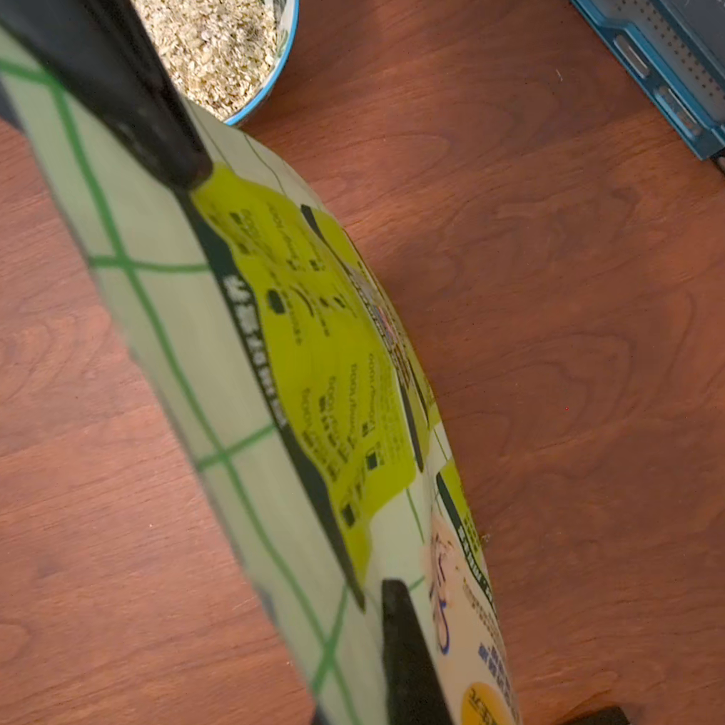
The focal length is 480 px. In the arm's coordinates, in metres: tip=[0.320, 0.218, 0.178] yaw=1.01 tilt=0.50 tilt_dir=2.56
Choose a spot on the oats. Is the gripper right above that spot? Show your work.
Oats: at (207, 31)
Going straight down, the gripper lands at: (387, 449)
Error right in the image ≈ -0.091 m
Error up in the image ≈ 0.199 m
Image right, in the arm's axes = (cos(yaw), sin(yaw)) = (cos(1.01), sin(1.01)) = (0.532, 0.847)
Image up, in the arm's axes = (-sin(yaw), cos(yaw)) = (-0.847, 0.532)
Move = error right * image right + error up * image up = -0.091 * (0.532, 0.847) + 0.199 * (-0.847, 0.532) = (-0.217, 0.029) m
Target = tip + move = (0.320, 0.218) + (-0.217, 0.029) = (0.103, 0.247) m
Length of the move = sqrt((-0.217)^2 + 0.029^2) = 0.219 m
Lined up (within 0.02 m)? 0.219 >= 0.02, so no
